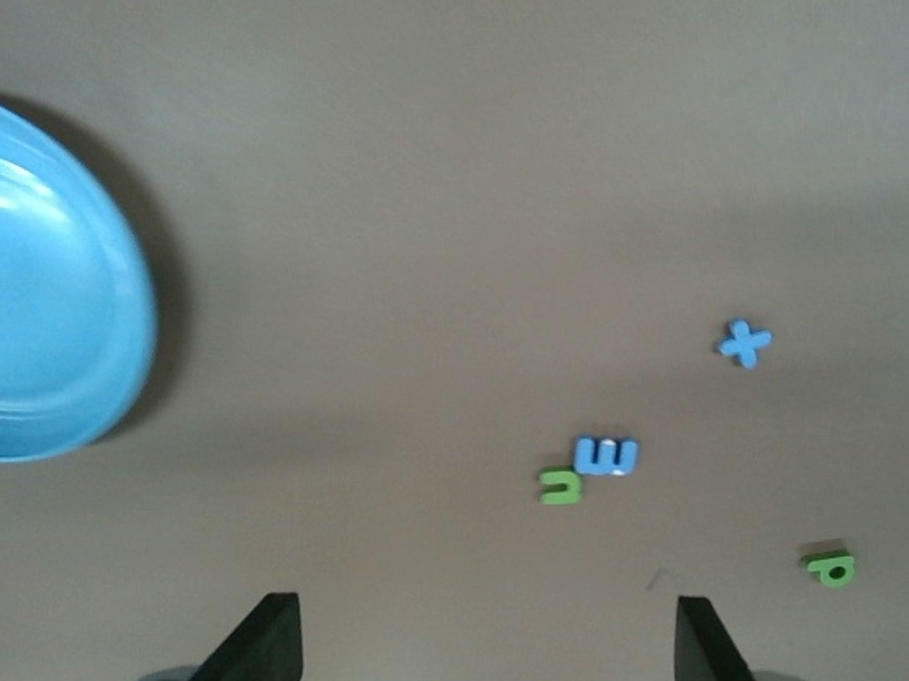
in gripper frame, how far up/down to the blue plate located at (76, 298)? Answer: Up by 97 millimetres.
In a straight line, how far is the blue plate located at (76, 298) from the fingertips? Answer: About 325 millimetres.
